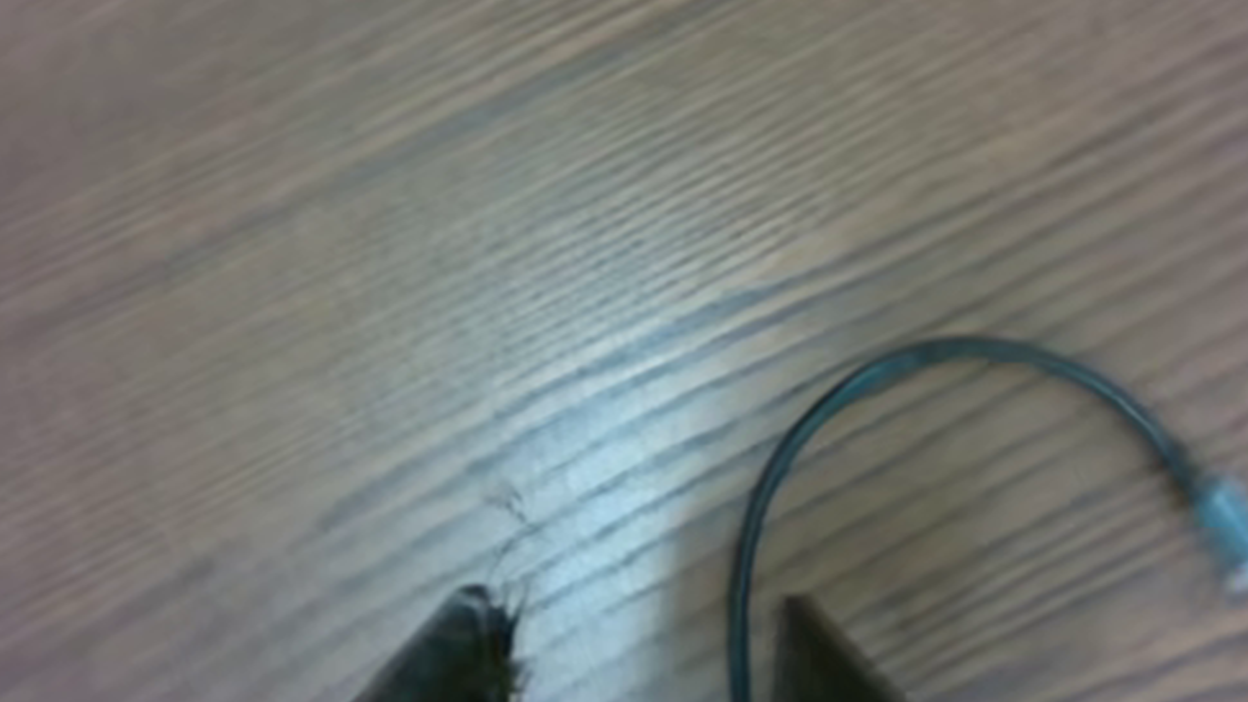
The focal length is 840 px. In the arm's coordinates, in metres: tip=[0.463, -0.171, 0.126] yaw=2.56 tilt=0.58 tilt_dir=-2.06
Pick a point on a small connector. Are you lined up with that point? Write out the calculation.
Small connector: pixel (1244, 536)
Going straight down, the gripper lands at: (683, 529)
Error right in the image ≈ 0.144 m
Error up in the image ≈ -0.001 m
Image right, in the arm's axes = (cos(yaw), sin(yaw)) = (cos(2.56), sin(2.56)) = (-0.836, 0.549)
Image up, in the arm's axes = (-sin(yaw), cos(yaw)) = (-0.549, -0.836)
Move = error right * image right + error up * image up = 0.144 * (-0.836, 0.549) + (-0.001) * (-0.549, -0.836) = (-0.120, 0.080) m
New position = tip + move = (0.463, -0.171) + (-0.120, 0.080) = (0.343, -0.091) m
Distance to move = sqrt((-0.120)^2 + 0.080^2) = 0.144 m
Lined up (within 0.02 m)? 0.144 >= 0.02, so no
